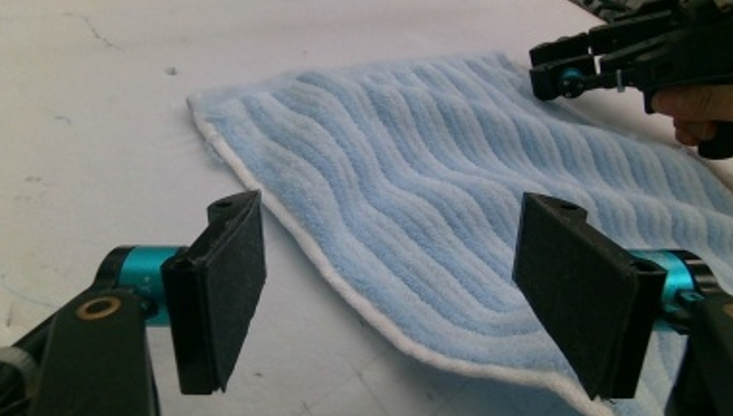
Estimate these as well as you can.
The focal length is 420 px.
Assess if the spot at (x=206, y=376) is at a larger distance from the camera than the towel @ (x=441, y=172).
no
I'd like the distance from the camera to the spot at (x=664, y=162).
about 255 mm
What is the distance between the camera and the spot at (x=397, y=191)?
about 189 mm
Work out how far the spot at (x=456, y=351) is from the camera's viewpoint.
about 135 mm
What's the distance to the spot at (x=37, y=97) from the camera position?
about 171 mm
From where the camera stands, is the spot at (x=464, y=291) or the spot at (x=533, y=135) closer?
the spot at (x=464, y=291)
